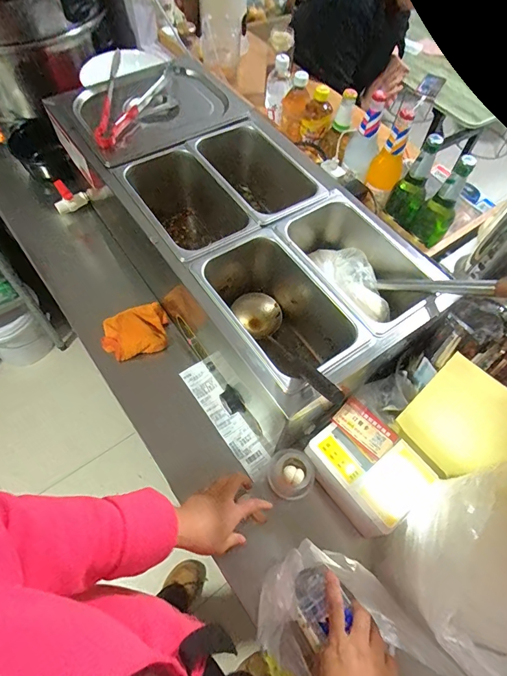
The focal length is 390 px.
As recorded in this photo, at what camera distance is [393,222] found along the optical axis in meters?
0.797

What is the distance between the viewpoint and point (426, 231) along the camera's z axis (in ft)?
2.552

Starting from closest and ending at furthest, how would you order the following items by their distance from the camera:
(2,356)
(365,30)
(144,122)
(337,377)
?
(337,377) → (144,122) → (365,30) → (2,356)

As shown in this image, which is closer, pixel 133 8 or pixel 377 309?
pixel 377 309

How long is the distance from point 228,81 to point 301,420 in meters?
1.073

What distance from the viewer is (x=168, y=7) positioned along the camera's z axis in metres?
1.219

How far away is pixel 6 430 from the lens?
1776 millimetres

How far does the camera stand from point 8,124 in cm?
120.8

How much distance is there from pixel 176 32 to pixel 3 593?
151.0cm

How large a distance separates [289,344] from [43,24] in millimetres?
1071

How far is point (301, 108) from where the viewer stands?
2.919ft

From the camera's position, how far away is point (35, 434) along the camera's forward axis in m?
1.845

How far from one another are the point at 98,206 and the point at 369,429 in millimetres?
841

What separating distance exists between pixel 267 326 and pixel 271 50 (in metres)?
0.881

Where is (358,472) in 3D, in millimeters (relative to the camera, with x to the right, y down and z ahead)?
(158, 202, 585)

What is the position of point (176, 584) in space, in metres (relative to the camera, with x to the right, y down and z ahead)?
(-0.239, 0.763, 1.203)

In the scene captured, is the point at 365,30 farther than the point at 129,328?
Yes

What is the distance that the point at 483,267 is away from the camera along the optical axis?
68.0cm

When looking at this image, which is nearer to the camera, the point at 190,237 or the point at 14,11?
the point at 190,237

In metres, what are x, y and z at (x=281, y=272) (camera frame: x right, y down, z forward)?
(0.052, -0.120, 0.716)

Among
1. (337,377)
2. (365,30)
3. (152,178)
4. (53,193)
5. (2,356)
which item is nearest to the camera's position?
(337,377)

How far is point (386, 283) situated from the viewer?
0.651 meters

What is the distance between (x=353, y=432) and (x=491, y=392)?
0.214 metres
